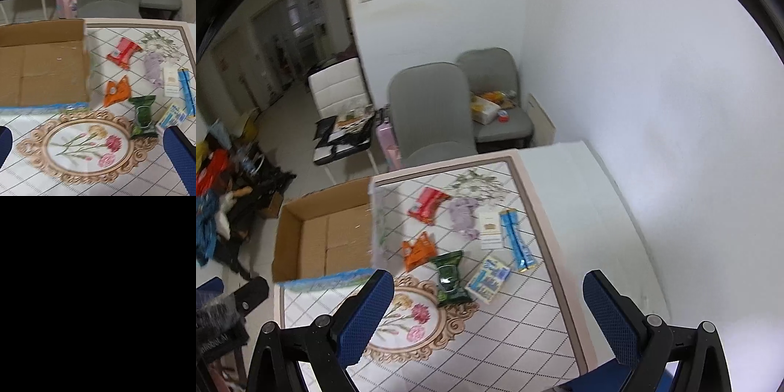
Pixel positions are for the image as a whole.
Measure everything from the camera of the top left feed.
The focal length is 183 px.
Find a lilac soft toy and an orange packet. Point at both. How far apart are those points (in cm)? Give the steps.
Lilac soft toy: pixel (154, 69), depth ≈ 59.5 cm
Orange packet: pixel (117, 91), depth ≈ 55.3 cm
Difference across the image ≈ 15.5 cm
Depth difference = 59.5 - 55.3 = 4.2 cm
Distance = √(difference across the image² + depth difference²) = √(15.5² + 4.2²) = 16.1 cm
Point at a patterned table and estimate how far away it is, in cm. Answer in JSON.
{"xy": [86, 180], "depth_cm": 44.7}
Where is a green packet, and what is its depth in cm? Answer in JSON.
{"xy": [143, 116], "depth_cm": 52.2}
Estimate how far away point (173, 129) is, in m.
0.103
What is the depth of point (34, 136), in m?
0.493
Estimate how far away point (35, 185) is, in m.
0.433
